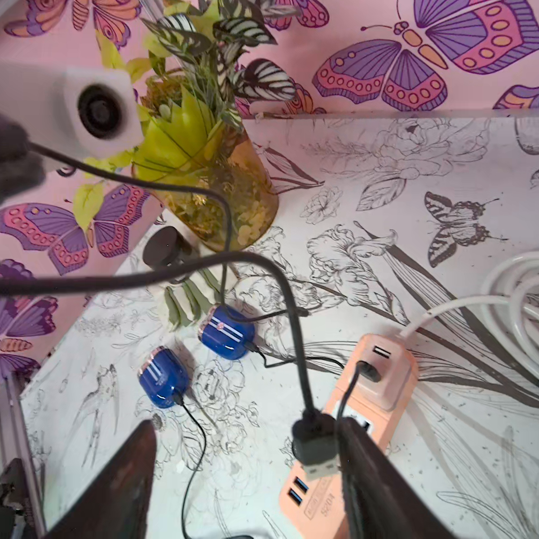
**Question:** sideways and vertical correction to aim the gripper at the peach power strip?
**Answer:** right 51mm, then down 173mm

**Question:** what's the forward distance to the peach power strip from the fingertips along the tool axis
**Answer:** 73mm

